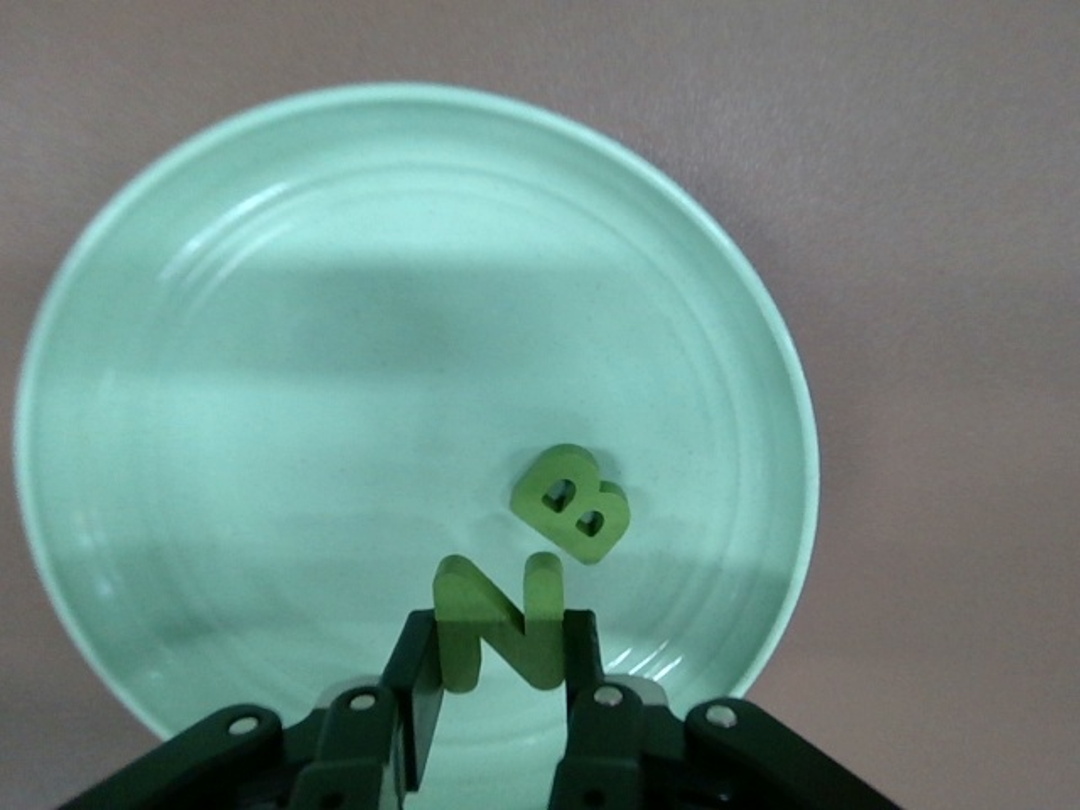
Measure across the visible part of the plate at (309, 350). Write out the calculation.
True size ≈ 18.7 cm
Edges: (18, 421), (805, 385)
Size in pixels = √((805 - 18)² + (421 - 385)²) = 788 px
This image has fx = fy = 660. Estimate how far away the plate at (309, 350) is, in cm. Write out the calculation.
Depth = focal length · true size / size in pixels = 660 · 18.7 / 788 = 15.7 cm
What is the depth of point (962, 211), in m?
0.166
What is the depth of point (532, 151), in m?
0.147
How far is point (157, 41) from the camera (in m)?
0.157
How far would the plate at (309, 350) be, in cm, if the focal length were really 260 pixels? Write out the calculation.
Depth = focal length · true size / size in pixels = 260 · 18.7 / 788 = 6.2 cm
